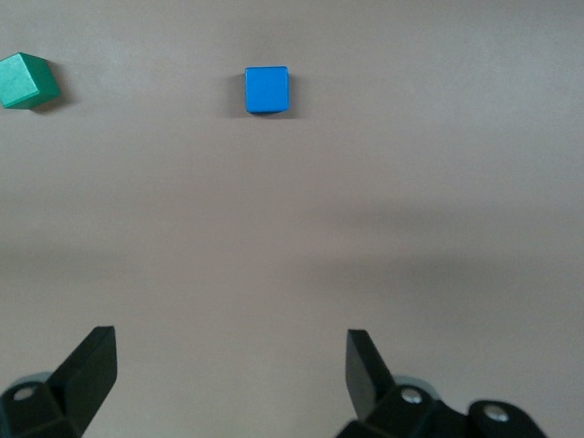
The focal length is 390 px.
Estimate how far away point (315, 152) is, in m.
0.514
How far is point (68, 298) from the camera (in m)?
0.554
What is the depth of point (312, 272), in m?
0.547
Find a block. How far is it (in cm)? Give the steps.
Pixel: (22, 81)
Endpoints: (11, 56), (34, 107)
Size in the image = sqrt((34 - 11)^2 + (107 - 56)^2) = 56 px
Physical size ≈ 6.3 cm
Distance from the camera = focal length * physical size / size in the image = 390 * 6.3 / 56 = 43.9 cm
